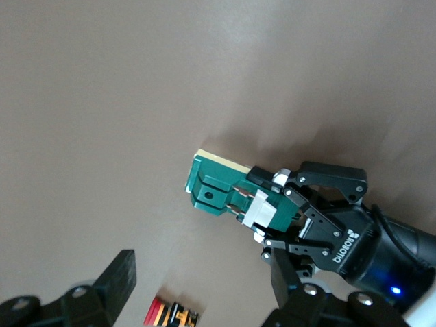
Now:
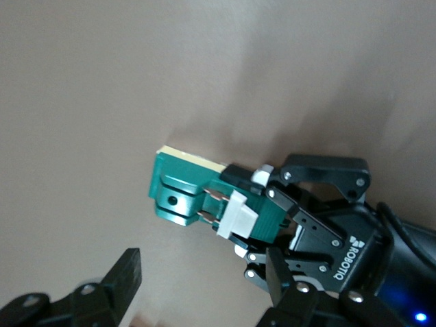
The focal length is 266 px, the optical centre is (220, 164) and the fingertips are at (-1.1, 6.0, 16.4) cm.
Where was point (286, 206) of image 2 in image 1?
[299, 203]
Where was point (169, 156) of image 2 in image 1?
[205, 159]
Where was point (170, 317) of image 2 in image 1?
[192, 288]
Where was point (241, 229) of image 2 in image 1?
[262, 220]
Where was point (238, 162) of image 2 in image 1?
[261, 164]
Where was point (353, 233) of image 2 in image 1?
[350, 227]
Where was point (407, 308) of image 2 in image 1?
[387, 284]
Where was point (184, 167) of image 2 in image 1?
[217, 169]
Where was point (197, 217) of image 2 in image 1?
[226, 209]
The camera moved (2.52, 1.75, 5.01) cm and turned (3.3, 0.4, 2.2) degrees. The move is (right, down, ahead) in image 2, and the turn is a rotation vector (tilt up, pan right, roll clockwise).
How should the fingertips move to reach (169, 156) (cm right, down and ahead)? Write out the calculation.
Match in image 1: (205, 159)
Lens distortion: small
Corrected for the turn = (205, 159) rotated by (-3.3, -0.4, -2.2) degrees = (203, 175)
Parallax in x = 203 − 169 = 34 px
Pixels from centre = 203 − 220 = -17 px
Depth = (focal length × move right − pixels from centre × move ahead) ÷ parallax = (266 × 2.52 − (-17) × 5.01) ÷ 34 = (670.32 − (-85.17)) ÷ 34 = 755.49 ÷ 34 = 22.2 cm
Right of the camera = (x − centre x) × depth ÷ focal length = (169 − 220) × 22.2 ÷ 266 = -4.3 cm
Down from the camera = (y − centre y) × depth ÷ focal length = (156 − 164) × 22.2 ÷ 266 = -0.7 cm
Offset = (right, down, depth) − fingertips = (-4.3, -0.7, 22.2) − (-1.1, 6.0, 16.4) = (-3.2, -6.7, 5.8) cm
Between the fingers? no
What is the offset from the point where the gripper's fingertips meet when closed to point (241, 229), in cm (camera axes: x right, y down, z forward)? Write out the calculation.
Match in image 1: (262, 220)
Lens distortion: small
Corrected for the turn = (262, 220) rotated by (-3.3, -0.4, -2.2) degrees = (263, 234)
Parallax in x = 263 − 241 = 22 px
Pixels from centre = 263 − 220 = 43 px
Depth = (focal length × move right − pixels from centre × move ahead) ÷ parallax = (266 × 2.52 − 43 × 5.01) ÷ 22 = (670.32 − 215.43) ÷ 22 = 454.89 ÷ 22 = 20.7 cm
Right of the camera = (x − centre x) × depth ÷ focal length = (241 − 220) × 20.7 ÷ 266 = 1.6 cm
Down from the camera = (y − centre y) × depth ÷ focal length = (229 − 164) × 20.7 ÷ 266 = 5.1 cm
Offset = (right, down, depth) − fingertips = (1.6, 5.1, 20.7) − (-1.1, 6.0, 16.4) = (2.7, -0.9, 4.3) cm
Between the fingers? no
